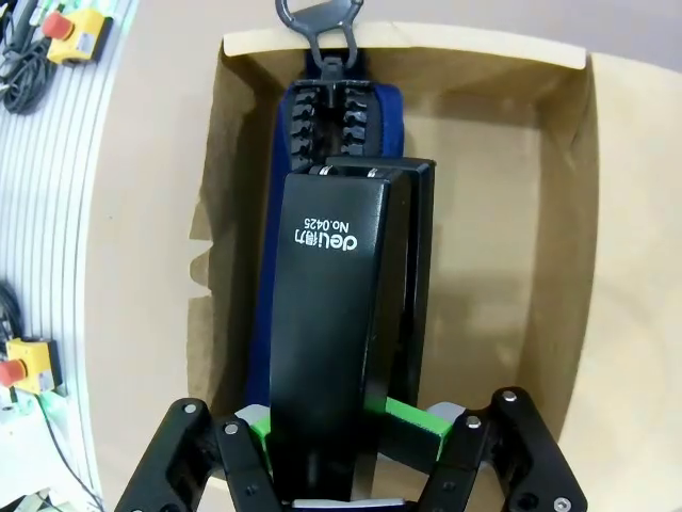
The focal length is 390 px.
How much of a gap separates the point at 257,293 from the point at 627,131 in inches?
9.01

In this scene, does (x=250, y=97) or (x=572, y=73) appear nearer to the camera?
(x=572, y=73)

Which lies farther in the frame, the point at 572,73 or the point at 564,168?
the point at 564,168

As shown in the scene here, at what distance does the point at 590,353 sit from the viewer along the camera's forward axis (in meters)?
0.142

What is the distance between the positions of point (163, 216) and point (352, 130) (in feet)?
0.625

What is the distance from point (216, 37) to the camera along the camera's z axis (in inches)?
10.11

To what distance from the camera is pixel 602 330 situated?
0.141 meters

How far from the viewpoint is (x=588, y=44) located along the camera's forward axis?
0.673ft

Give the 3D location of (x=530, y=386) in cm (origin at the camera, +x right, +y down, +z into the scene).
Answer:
(11.3, 7.3, 20.4)

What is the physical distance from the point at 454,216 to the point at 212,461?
0.629 ft

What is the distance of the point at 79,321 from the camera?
1.501 ft

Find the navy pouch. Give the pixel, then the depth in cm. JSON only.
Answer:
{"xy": [389, 118], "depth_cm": 16.0}

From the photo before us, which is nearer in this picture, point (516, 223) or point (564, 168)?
point (564, 168)

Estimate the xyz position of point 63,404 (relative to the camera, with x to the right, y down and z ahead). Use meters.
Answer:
(-0.437, 0.222, 0.467)

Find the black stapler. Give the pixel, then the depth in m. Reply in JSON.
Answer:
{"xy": [331, 353], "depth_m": 0.089}

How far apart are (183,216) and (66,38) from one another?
1.336 feet

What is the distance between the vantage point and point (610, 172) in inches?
5.38

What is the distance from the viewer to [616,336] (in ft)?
0.455

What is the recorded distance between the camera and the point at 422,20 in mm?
228
